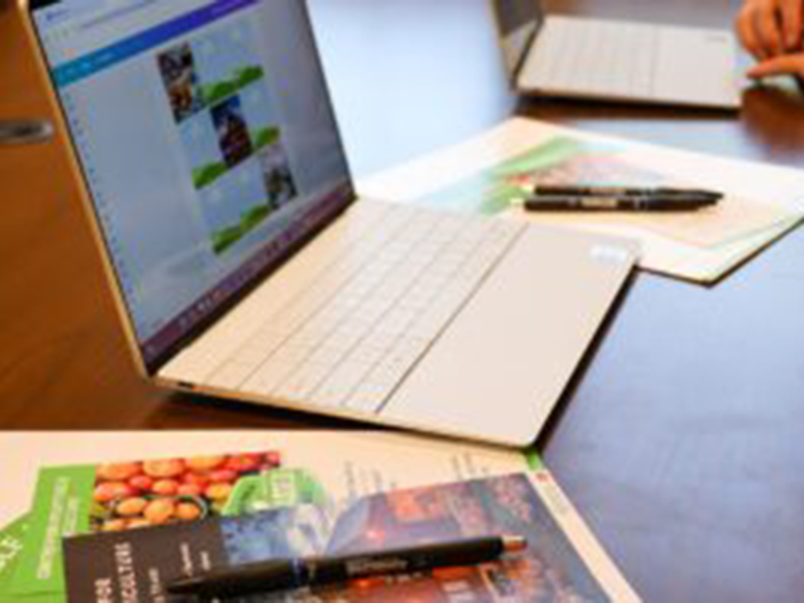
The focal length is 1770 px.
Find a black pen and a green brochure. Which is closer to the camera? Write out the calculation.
Black pen: pixel (616, 203), depth ≈ 137.6 cm
Green brochure: pixel (145, 504), depth ≈ 102.5 cm
Compare the depths: 102.5 < 137.6
Closer to the camera: green brochure
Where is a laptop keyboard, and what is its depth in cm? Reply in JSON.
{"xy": [372, 309], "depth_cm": 118.7}
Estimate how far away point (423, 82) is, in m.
1.655
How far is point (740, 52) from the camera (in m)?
1.781
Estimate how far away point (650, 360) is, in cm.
115.9
